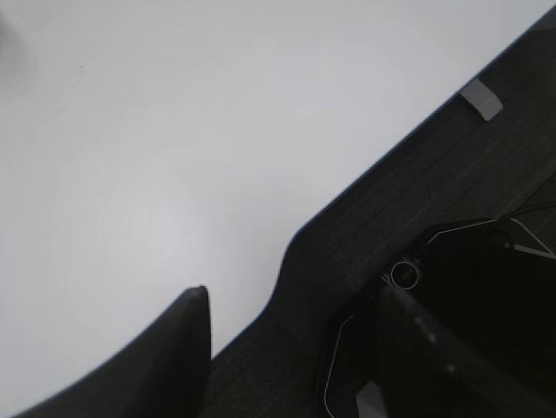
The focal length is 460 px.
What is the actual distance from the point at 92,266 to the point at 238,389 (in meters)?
0.679

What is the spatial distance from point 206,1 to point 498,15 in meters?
0.217

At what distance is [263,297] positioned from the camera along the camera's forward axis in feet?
0.959

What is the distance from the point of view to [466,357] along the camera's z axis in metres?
0.085

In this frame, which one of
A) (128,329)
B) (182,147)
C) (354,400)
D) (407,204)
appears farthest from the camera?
(407,204)

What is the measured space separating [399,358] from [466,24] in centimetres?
31.3

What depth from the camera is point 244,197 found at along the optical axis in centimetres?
30.9

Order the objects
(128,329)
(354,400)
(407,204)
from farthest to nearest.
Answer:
(407,204), (354,400), (128,329)

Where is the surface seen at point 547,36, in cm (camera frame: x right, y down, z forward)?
(62.5, -40.0, 106.7)

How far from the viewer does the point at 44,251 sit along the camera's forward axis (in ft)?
0.988

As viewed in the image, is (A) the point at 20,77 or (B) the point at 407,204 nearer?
(A) the point at 20,77

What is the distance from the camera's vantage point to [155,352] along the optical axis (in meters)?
0.087

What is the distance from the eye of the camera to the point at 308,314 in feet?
3.067

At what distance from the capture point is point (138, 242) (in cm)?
30.2

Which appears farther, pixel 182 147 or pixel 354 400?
pixel 354 400

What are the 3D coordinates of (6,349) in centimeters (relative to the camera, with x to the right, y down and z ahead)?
(-16.4, 8.5, 28.7)

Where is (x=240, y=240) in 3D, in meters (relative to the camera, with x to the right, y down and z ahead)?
(-0.024, 0.020, 0.302)

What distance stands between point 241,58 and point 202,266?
0.152 meters

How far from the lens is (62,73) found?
333 mm

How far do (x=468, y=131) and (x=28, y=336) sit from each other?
3.141 ft

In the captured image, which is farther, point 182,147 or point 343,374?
point 343,374

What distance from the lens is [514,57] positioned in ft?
3.462

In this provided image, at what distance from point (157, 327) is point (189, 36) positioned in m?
0.289
